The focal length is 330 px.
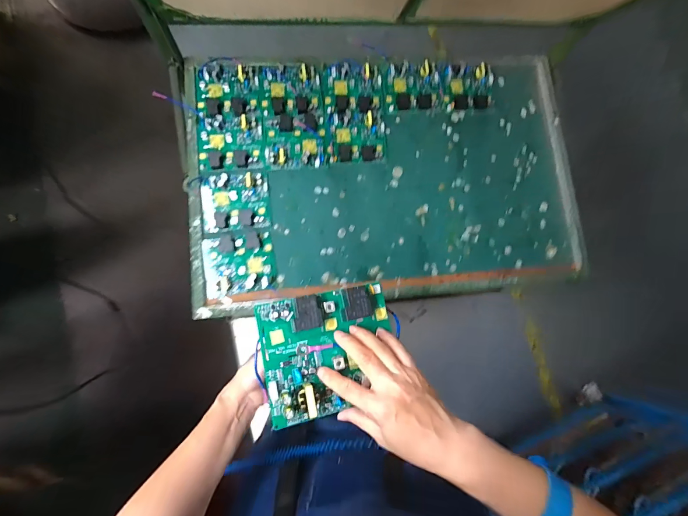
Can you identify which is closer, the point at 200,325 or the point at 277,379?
the point at 277,379

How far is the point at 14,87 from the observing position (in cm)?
109.2

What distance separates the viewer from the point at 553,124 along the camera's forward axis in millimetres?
762

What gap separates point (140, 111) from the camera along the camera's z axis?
1.294 meters

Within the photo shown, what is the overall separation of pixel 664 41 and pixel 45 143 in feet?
8.674

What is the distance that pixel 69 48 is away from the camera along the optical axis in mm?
1153

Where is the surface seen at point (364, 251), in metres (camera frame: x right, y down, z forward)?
(0.044, -0.013, 0.685)

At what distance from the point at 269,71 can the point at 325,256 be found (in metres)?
0.416

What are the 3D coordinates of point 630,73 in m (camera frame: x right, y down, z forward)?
(1.482, -0.953, 1.678)

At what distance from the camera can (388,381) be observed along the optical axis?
0.283 meters

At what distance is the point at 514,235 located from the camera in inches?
28.59

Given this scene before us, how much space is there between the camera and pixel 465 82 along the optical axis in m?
0.753

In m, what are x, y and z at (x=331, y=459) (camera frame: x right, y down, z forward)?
(-0.016, 0.256, 0.413)

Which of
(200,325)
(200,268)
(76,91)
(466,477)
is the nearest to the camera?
(466,477)

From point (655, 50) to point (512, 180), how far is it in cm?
160.2

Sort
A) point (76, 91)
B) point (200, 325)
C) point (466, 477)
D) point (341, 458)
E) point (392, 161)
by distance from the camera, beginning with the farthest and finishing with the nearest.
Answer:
point (76, 91) > point (200, 325) > point (392, 161) > point (341, 458) > point (466, 477)

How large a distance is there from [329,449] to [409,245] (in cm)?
41.7

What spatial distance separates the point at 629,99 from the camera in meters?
1.718

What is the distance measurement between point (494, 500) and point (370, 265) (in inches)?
18.25

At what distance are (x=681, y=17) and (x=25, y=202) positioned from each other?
2681mm

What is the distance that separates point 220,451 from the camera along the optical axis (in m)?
0.355

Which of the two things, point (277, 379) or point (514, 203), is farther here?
point (514, 203)

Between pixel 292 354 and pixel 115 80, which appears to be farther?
pixel 115 80
